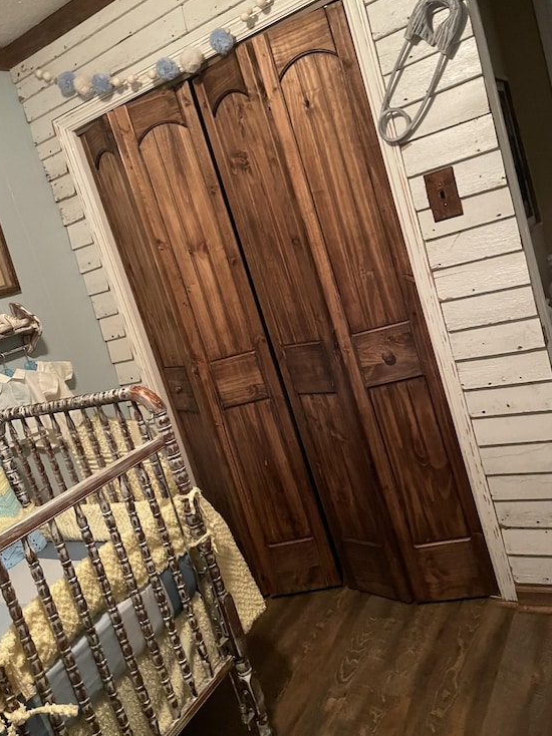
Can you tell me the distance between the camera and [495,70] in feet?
9.27

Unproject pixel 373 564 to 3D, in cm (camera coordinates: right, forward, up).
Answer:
(37, 241, -75)

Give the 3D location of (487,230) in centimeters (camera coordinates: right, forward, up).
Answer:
(62, 185, 41)

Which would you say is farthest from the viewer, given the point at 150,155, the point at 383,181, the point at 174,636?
the point at 150,155

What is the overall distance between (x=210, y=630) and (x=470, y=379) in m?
1.09

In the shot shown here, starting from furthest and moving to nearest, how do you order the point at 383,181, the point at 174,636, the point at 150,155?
the point at 150,155 > the point at 383,181 > the point at 174,636

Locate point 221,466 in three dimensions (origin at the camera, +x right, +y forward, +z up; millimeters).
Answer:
(-223, 2558, -402)

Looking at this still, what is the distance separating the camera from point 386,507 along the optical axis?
2.29 meters

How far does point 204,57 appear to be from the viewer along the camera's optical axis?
2121 millimetres

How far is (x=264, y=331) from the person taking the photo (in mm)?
2377

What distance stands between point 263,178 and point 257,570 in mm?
1582

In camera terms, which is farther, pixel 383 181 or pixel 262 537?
pixel 262 537

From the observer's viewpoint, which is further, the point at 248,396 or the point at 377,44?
the point at 248,396

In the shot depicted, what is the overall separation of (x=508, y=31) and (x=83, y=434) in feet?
9.01

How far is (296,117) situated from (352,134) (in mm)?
203

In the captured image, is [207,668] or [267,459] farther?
[267,459]

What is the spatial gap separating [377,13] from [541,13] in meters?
1.64

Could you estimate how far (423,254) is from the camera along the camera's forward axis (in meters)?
1.96

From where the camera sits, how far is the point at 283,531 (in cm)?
257

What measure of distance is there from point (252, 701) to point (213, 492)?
97cm

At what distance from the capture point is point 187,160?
7.47 ft

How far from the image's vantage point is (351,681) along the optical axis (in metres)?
2.03

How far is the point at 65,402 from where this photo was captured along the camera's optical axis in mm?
1884
